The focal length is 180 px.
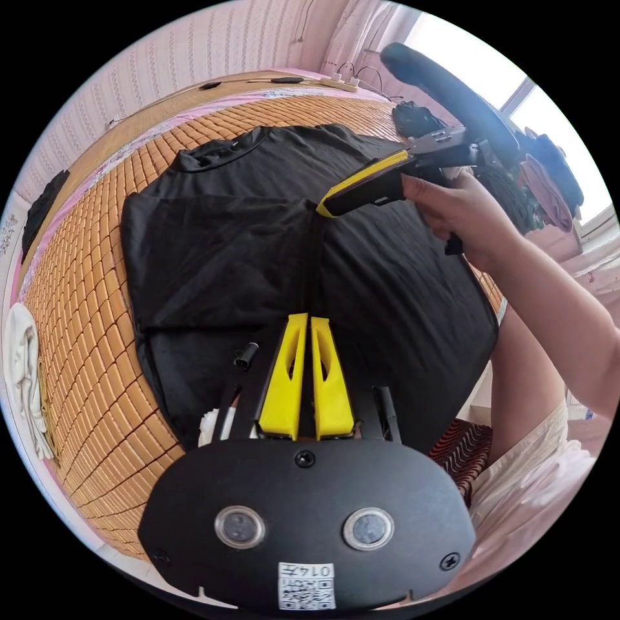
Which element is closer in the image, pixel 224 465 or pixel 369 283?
pixel 224 465

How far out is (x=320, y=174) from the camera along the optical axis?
259 mm

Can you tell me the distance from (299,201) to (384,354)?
9.57 inches

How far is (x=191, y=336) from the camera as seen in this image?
17.5 cm

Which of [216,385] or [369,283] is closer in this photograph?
[216,385]

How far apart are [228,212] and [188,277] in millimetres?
108

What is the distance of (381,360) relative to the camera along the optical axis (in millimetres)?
207

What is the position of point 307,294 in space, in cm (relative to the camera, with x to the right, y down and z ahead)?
(-0.5, -2.6, 20.8)

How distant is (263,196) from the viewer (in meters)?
0.23

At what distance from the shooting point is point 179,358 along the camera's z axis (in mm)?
166

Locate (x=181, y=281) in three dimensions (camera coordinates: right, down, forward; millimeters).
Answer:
(-157, -42, 186)

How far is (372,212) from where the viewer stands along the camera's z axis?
0.25 metres

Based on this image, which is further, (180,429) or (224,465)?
(180,429)

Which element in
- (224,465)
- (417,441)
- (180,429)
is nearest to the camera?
(224,465)

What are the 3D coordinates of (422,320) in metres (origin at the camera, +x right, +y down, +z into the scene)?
(0.153, 0.005, 0.226)

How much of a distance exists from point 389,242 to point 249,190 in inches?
8.97

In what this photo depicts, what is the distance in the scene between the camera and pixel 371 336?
0.690ft

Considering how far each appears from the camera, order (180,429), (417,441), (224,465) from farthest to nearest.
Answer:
1. (417,441)
2. (180,429)
3. (224,465)

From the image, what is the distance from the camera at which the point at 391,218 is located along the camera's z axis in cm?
25.6

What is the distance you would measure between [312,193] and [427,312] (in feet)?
0.82

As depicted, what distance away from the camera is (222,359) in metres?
0.18

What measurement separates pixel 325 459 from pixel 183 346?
19.2 centimetres

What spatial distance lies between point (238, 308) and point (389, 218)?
264 millimetres
